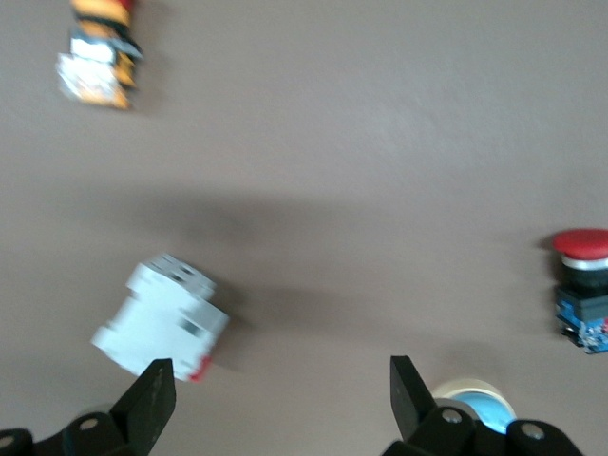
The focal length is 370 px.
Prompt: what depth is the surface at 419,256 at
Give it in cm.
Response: 26.8 centimetres.

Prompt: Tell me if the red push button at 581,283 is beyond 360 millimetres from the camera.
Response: No.

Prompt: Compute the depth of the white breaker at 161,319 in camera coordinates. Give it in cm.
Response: 25.1 centimetres.

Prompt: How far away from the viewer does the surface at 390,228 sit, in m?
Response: 0.266 metres.

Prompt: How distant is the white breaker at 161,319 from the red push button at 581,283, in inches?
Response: 11.1 inches.

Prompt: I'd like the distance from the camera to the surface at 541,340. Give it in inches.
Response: 10.7 inches.

